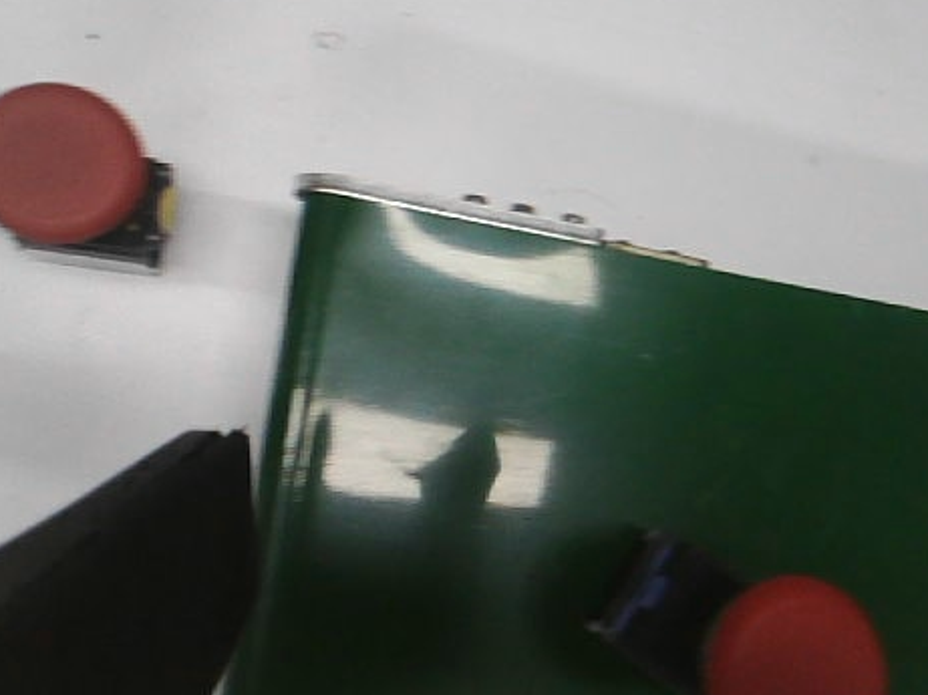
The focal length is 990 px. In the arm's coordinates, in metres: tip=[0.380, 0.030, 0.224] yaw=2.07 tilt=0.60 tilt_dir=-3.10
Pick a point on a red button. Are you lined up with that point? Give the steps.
Red button: at (57, 168)
Spot straight below the gripper: (413, 487)
Error right in the image ≈ -0.087 m
Error up in the image ≈ 0.072 m
Image right, in the arm's axes = (cos(yaw), sin(yaw)) = (cos(2.07), sin(2.07)) = (-0.479, 0.878)
Image up, in the arm's axes = (-sin(yaw), cos(yaw)) = (-0.878, -0.479)
Move = error right · image right + error up · image up = -0.087 · (-0.479, 0.878) + 0.072 · (-0.878, -0.479) = (-0.022, -0.111) m
Goal = tip + move = (0.380, 0.030) + (-0.022, -0.111) = (0.358, -0.081) m
Distance to move = √((-0.022)² + (-0.111)²) = 0.113 m
Lined up (within 0.02 m)? 0.113 ≥ 0.02, so no
